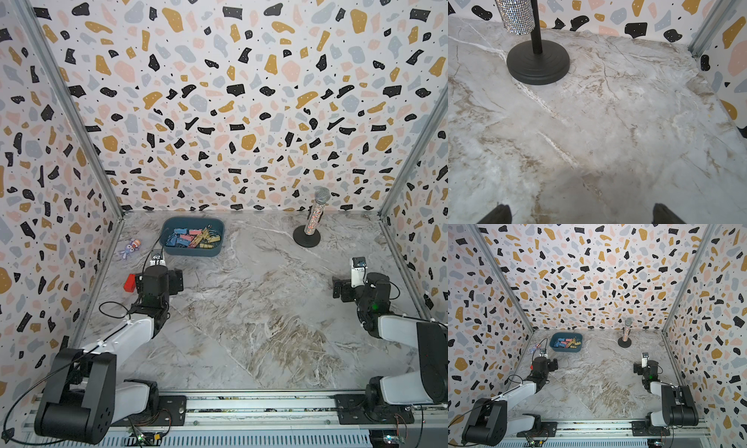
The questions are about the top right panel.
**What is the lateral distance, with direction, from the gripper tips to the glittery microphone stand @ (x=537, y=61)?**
Left 8 centimeters.

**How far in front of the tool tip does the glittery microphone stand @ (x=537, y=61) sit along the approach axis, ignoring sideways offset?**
21 centimeters.

